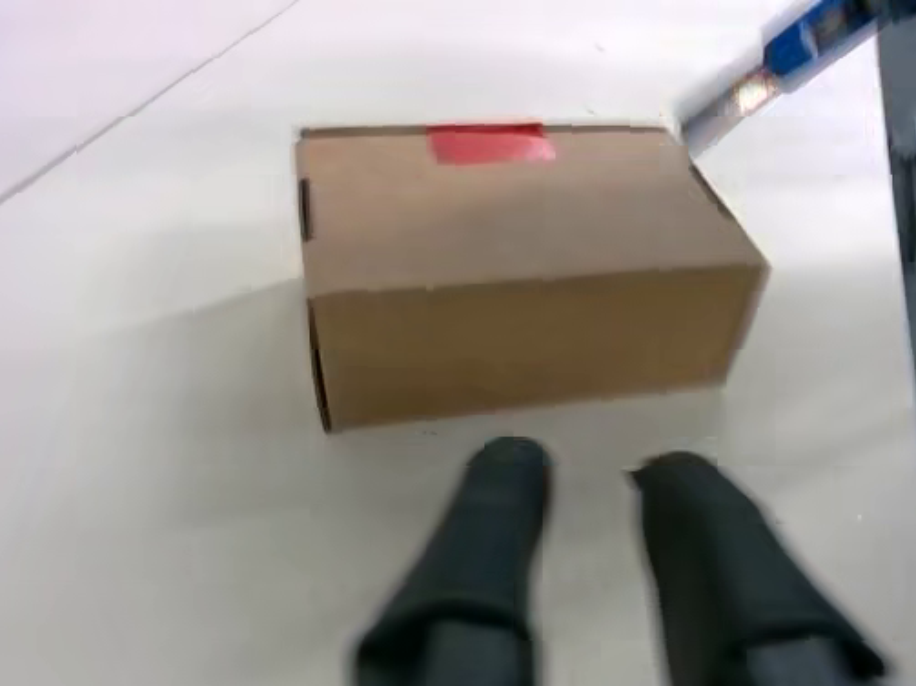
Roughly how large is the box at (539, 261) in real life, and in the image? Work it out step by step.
Physical size ≈ 14.2 cm
Edge pixels: (306, 281), (751, 243)
Size in the image = √((751 − 306)² + (281 − 243)²) = 447 px
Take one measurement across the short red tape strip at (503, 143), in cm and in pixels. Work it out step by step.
Physical size ≈ 4.4 cm
Edge pixels: (430, 146), (550, 142)
Size in the image = √((550 − 430)² + (146 − 142)²) = 120 px
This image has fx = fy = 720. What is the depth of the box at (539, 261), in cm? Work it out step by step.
Depth = focal length × physical size / size in the image = 720 × 14.2 / 447 = 22.9 cm
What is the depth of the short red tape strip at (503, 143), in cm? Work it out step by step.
Depth = focal length × physical size / size in the image = 720 × 4.4 / 120 = 26.4 cm
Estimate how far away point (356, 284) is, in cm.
20.3
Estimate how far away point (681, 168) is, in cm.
26.7
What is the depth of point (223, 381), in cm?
25.5
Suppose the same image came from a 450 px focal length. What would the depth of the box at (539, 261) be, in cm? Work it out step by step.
Depth = focal length × physical size / size in the image = 450 × 14.2 / 447 = 14.3 cm
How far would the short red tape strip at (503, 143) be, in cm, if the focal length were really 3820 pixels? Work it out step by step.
Depth = focal length × physical size / size in the image = 3820 × 4.4 / 120 = 140.1 cm
